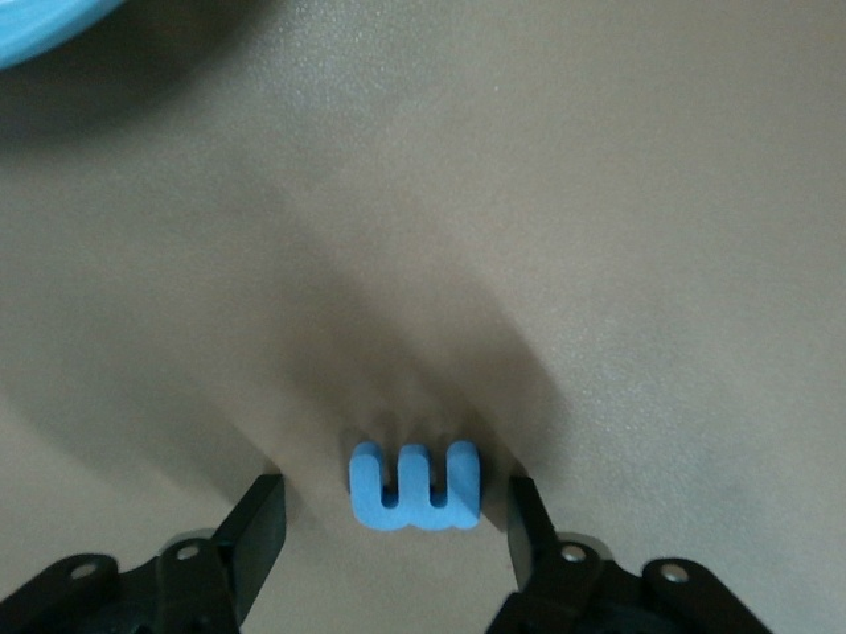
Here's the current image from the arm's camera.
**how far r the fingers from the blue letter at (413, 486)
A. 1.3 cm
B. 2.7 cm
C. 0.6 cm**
B

